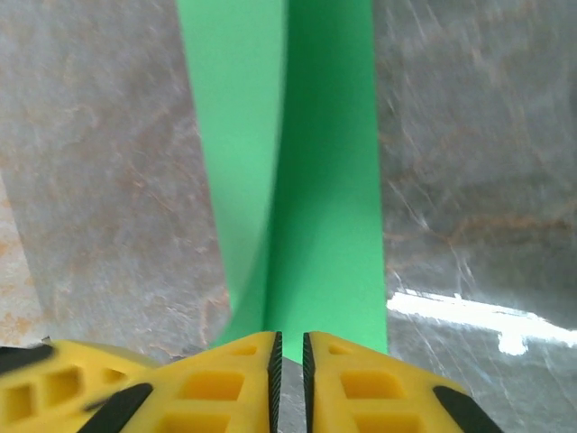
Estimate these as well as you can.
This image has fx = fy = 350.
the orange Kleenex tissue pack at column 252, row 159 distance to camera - Not in this picture.
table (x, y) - column 469, row 316
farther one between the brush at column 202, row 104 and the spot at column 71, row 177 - Not in view.
